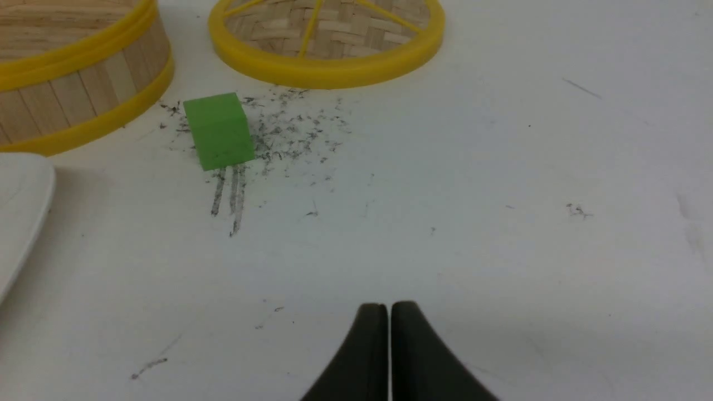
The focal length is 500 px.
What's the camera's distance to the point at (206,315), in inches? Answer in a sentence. The z-distance from the camera to the point at (206,315) is 9.9 inches.
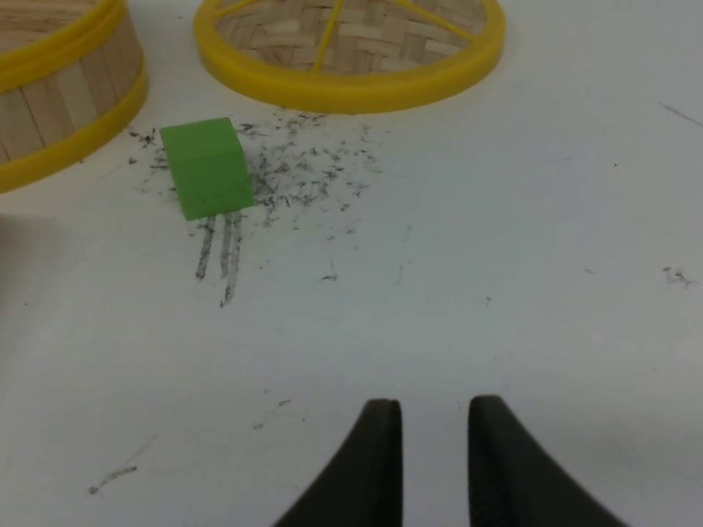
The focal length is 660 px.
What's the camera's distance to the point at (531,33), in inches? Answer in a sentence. The z-distance from the camera to the point at (531,33) is 19.3 inches.
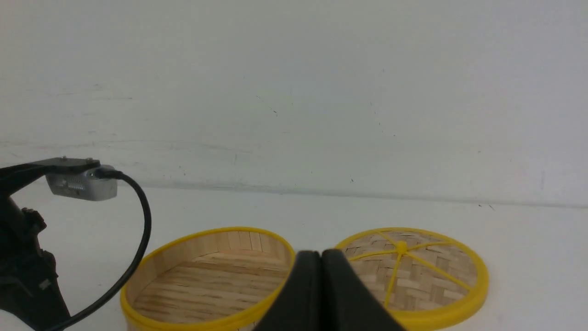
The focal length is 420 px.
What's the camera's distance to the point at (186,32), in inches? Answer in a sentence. The z-distance from the camera to the point at (186,32) is 27.1 inches.
